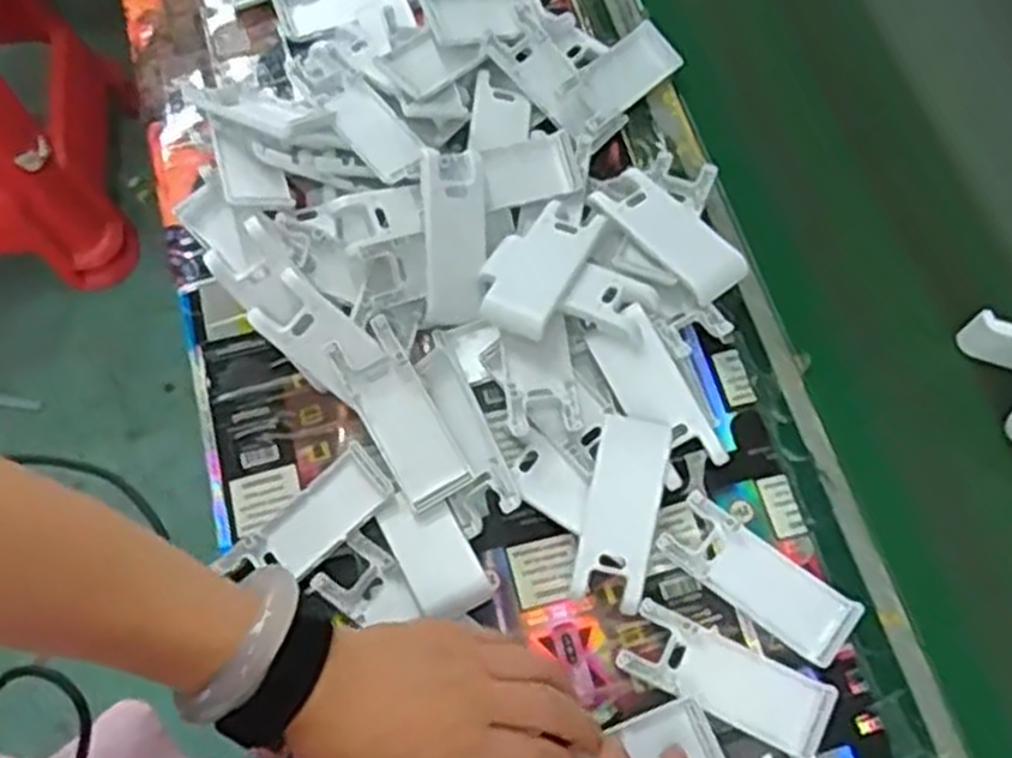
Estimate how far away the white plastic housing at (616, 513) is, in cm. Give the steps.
Endpoints: (659, 423), (622, 611)
Physical span ≈ 10.5 cm
Span in pixels = √((659 − 622)² + (611 − 423)²) = 192 px
Focal length ≈ 930 px
Depth = focal length × physical span / span in pixels = 930 × 10.5 / 192 = 50.9 cm
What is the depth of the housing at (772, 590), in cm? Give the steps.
Endpoints: (660, 535), (836, 657)
Physical span ≈ 11.6 cm
Span in pixels = √((836 − 660)² + (657 − 535)²) = 214 px
Depth = focal length × physical span / span in pixels = 930 × 11.6 / 214 = 50.4 cm
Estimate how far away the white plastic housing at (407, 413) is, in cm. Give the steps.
Endpoints: (332, 343), (427, 507)
Physical span ≈ 10.7 cm
Span in pixels = √((427 − 332)² + (507 − 343)²) = 190 px
Depth = focal length × physical span / span in pixels = 930 × 10.7 / 190 = 52.4 cm
